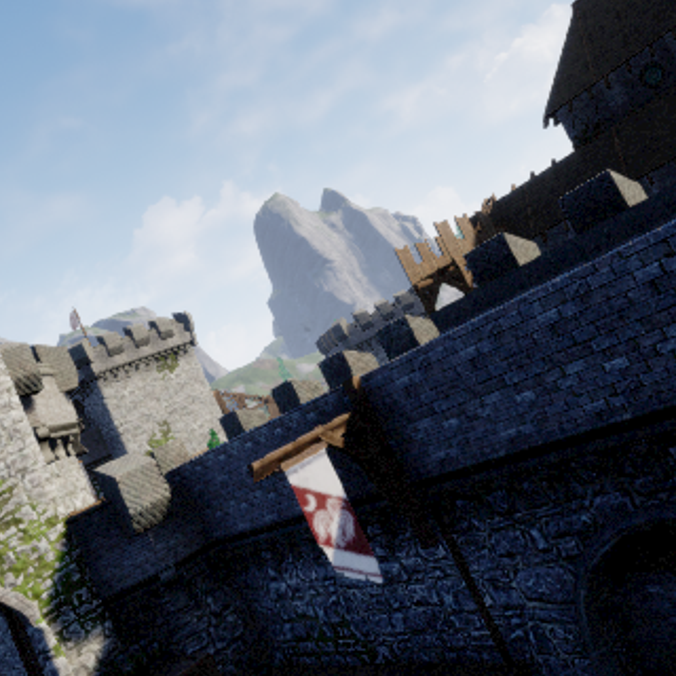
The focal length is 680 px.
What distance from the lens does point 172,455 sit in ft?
89.1

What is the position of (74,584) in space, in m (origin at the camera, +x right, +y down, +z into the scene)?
(-7.61, 7.07, 20.23)

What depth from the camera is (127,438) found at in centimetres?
5638

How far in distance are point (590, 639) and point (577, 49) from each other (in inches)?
1357

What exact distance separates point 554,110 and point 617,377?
31.3m

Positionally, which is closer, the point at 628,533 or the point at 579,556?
the point at 628,533

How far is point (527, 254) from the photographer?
55.4 ft

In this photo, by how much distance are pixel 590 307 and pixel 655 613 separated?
22.0 ft

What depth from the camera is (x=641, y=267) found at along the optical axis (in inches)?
408

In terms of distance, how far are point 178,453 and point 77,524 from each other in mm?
6879

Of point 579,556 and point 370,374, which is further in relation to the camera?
point 370,374

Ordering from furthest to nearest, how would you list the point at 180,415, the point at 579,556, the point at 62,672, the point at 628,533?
the point at 180,415, the point at 62,672, the point at 579,556, the point at 628,533

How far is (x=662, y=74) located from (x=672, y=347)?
99.3 feet

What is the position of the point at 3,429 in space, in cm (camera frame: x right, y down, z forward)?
(-992, 266, 2041)

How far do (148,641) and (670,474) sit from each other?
1614 cm

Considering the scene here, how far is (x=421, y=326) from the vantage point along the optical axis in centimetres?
1966

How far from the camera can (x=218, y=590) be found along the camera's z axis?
21958 millimetres

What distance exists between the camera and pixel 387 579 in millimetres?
17223

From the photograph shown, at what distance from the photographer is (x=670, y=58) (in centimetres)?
3386

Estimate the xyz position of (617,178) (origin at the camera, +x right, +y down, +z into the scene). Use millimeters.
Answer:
(6139, -3524, 14517)

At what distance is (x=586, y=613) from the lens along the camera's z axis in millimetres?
13228

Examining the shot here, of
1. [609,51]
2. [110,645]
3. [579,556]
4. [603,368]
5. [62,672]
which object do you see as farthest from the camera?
[609,51]

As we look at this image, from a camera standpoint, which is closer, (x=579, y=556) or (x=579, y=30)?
(x=579, y=556)
